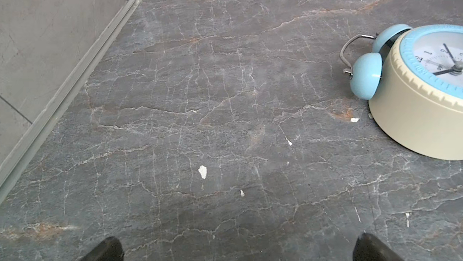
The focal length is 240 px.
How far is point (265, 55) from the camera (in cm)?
25.2
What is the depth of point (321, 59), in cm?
24.2
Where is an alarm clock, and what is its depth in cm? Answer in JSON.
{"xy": [432, 122], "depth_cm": 15.1}
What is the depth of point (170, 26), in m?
0.298
